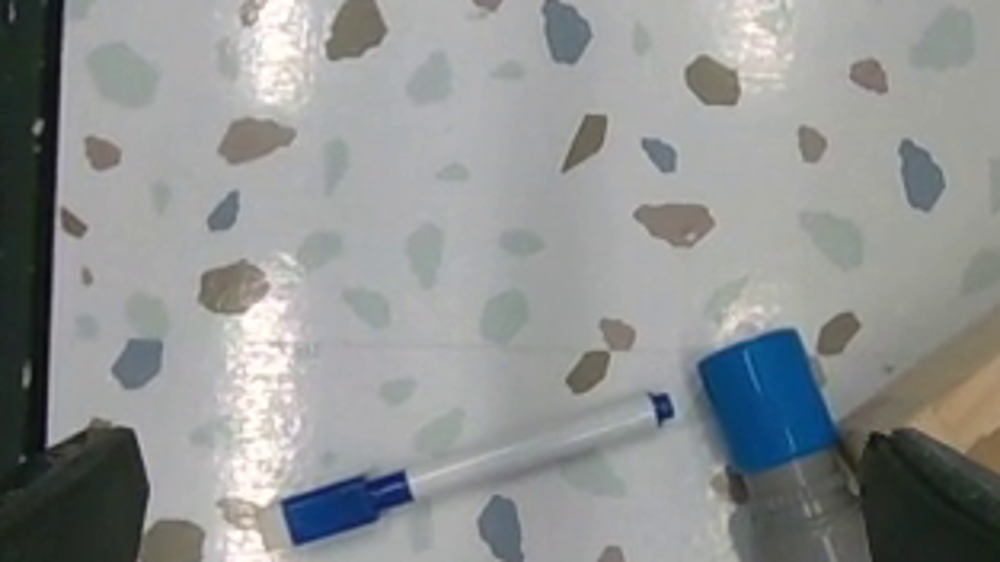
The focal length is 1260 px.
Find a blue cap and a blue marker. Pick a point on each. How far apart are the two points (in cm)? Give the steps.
Blue cap: at (761, 387), depth ≈ 30.9 cm
Blue marker: at (330, 512), depth ≈ 32.4 cm
Offset in the image plane ≈ 11.3 cm
Depth offset = 32.4 - 30.9 = 1.5 cm
Distance = √(offset in the image plane² + depth offset²) = √(11.3² + 1.5²) = 11.4 cm
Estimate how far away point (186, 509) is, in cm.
33.6
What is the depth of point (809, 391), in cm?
31.1
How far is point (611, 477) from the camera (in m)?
0.334
